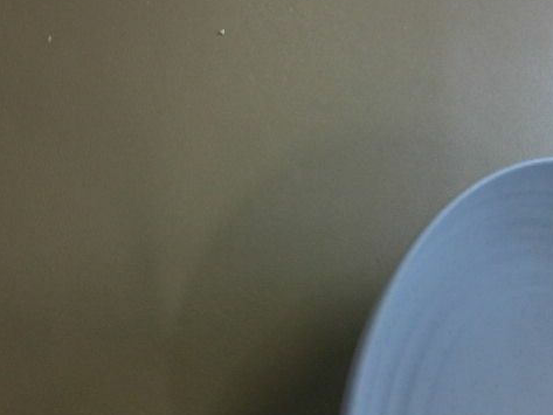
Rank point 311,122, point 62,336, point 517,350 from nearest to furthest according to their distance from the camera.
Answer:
point 62,336
point 517,350
point 311,122

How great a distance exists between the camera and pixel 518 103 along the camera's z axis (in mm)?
280

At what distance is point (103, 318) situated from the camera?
18.6 cm

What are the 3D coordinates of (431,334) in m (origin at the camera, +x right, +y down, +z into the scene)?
(0.055, 0.045, 0.191)

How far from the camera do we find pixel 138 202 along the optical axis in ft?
0.651

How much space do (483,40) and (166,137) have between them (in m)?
0.178

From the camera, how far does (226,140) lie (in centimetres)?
21.6

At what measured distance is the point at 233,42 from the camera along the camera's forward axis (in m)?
0.226

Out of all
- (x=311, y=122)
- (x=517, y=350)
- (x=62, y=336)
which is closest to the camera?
(x=62, y=336)

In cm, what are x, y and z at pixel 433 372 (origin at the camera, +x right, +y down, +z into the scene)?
(5.5, 5.8, 19.1)

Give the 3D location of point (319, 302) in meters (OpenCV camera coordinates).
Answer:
(0.017, 0.038, 0.216)

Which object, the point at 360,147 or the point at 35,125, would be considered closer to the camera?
the point at 35,125

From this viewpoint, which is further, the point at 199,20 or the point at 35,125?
the point at 199,20

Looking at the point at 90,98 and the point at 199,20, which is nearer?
the point at 90,98

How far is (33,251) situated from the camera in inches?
7.19

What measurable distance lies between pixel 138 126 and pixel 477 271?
0.137 m

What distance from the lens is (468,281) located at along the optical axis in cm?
19.7

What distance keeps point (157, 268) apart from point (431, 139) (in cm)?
14.0

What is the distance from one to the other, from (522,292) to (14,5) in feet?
0.710

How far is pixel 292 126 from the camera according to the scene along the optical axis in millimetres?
228

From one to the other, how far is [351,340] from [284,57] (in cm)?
12.2

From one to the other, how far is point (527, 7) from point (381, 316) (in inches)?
8.65

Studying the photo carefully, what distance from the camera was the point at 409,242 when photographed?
0.778 feet
